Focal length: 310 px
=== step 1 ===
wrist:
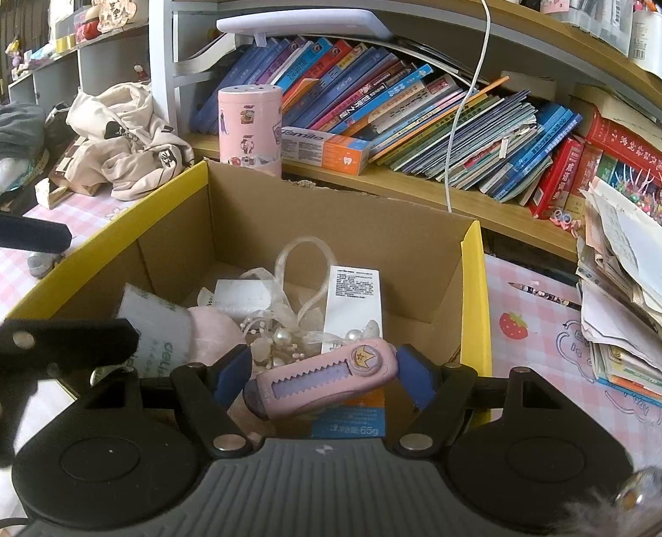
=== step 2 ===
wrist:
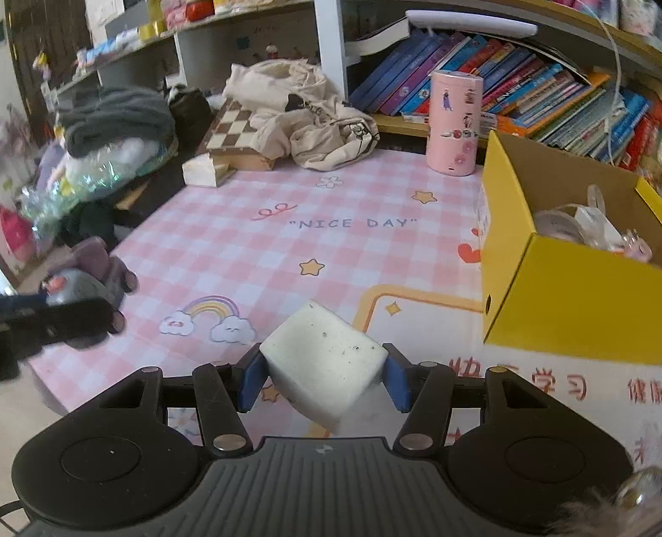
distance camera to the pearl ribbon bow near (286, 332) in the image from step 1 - 0.199 m
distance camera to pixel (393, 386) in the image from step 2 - 0.111 m
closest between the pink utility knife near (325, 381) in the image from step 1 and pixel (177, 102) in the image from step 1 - the pink utility knife near (325, 381) in the image from step 1
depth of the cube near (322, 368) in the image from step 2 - 0.121 m
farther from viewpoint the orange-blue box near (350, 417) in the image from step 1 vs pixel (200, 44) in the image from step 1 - pixel (200, 44) in the image from step 1
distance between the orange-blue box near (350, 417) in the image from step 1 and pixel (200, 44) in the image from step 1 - 0.643 m
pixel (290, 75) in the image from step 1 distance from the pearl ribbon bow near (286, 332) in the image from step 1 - 0.418 m
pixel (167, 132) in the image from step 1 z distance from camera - 0.440 m
